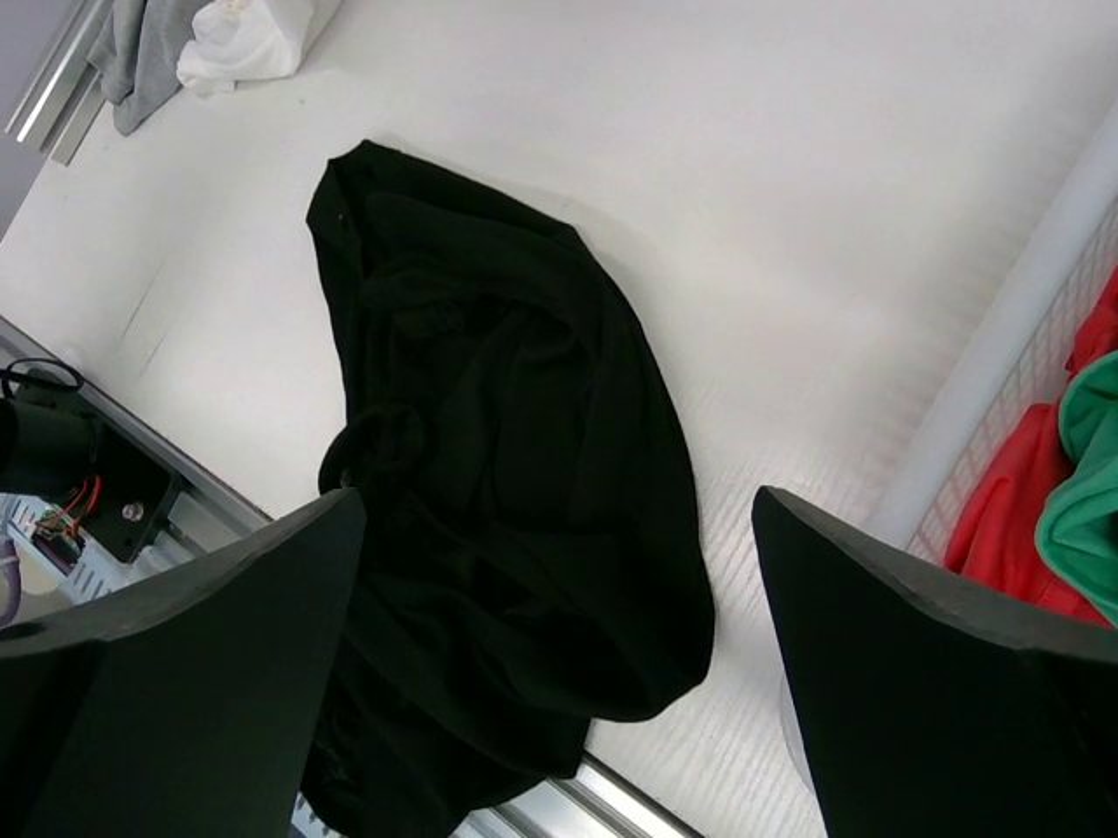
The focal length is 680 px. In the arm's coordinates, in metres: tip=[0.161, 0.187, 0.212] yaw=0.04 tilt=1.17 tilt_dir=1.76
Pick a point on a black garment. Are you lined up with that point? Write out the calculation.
Black garment: pixel (533, 601)
Spot straight below the gripper: (697, 560)
Error right in the picture ≈ -0.074 m
Error up in the picture ≈ -0.018 m
Picture right, in the arm's axes = (cos(yaw), sin(yaw)) = (cos(0.04), sin(0.04)) = (0.999, 0.040)
Picture up, in the arm's axes = (-sin(yaw), cos(yaw)) = (-0.040, 0.999)
Move = error right · picture right + error up · picture up = -0.074 · (0.999, 0.040) + (-0.018) · (-0.040, 0.999) = (-0.073, -0.021) m
Goal = tip + move = (0.161, 0.187) + (-0.073, -0.021) = (0.088, 0.166) m
Length of the move = √((-0.073)² + (-0.021)²) = 0.076 m
Lined up (within 0.02 m)? 0.076 ≥ 0.02, so no
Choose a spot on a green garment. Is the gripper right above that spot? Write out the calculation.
Green garment: pixel (1076, 528)
Spot straight below the gripper: (697, 560)
Error right in the picture ≈ 0.130 m
Error up in the picture ≈ 0.002 m
Picture right, in the arm's axes = (cos(yaw), sin(yaw)) = (cos(0.04), sin(0.04)) = (0.999, 0.040)
Picture up, in the arm's axes = (-sin(yaw), cos(yaw)) = (-0.040, 0.999)
Move = error right · picture right + error up · picture up = 0.130 · (0.999, 0.040) + 0.002 · (-0.040, 0.999) = (0.130, 0.007) m
Goal = tip + move = (0.161, 0.187) + (0.130, 0.007) = (0.291, 0.194) m
Length of the move = √(0.130² + 0.007²) = 0.130 m
Lined up (within 0.02 m)? 0.130 ≥ 0.02, so no
